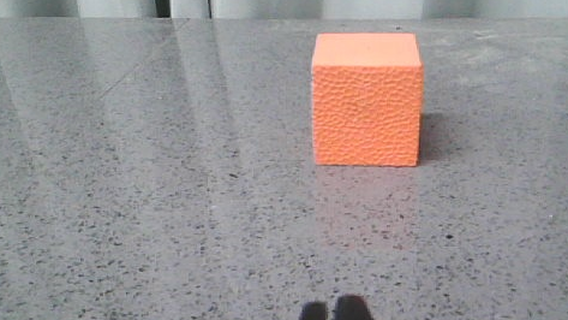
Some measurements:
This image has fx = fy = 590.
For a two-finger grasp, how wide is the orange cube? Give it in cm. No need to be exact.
Close to 6 cm.
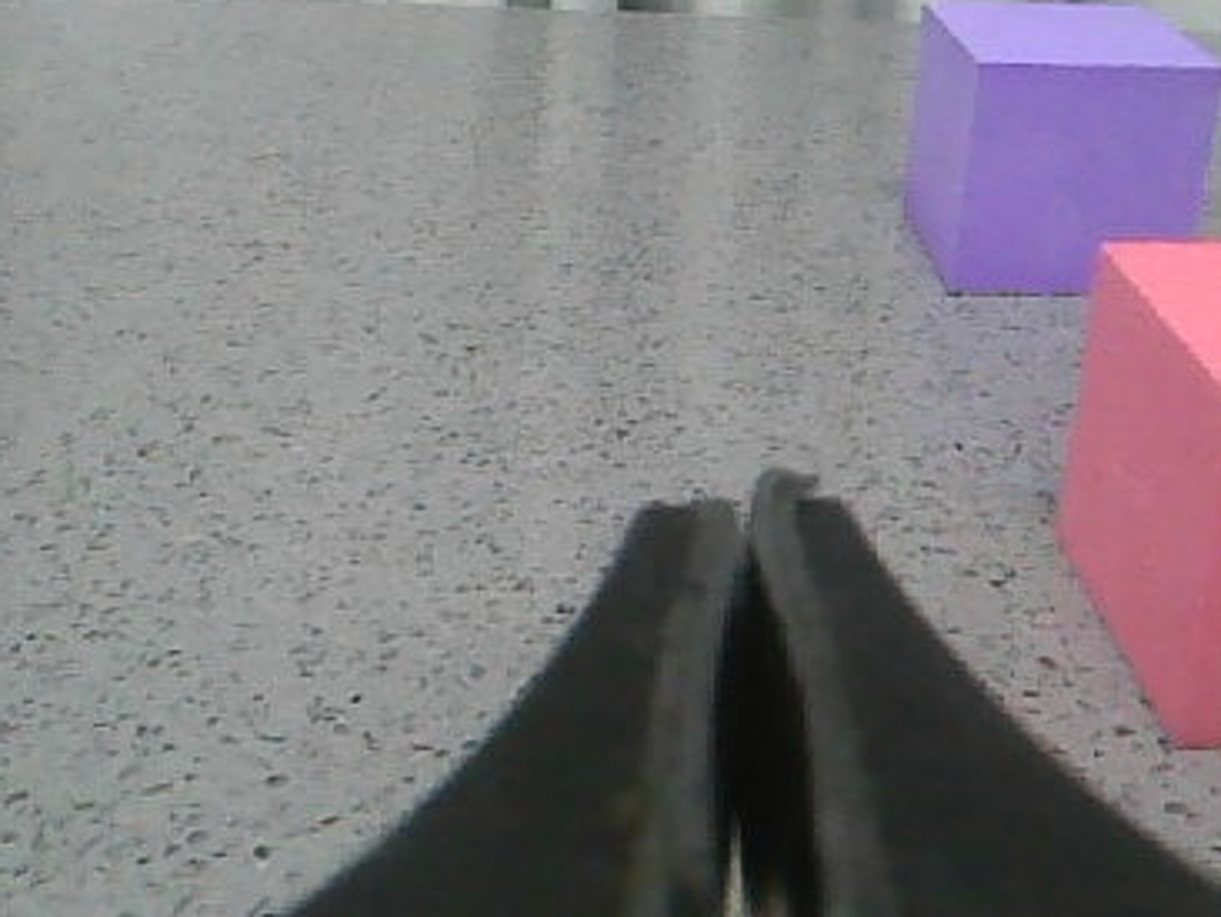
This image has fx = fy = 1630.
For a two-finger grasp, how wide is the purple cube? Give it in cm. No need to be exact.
Close to 8 cm.
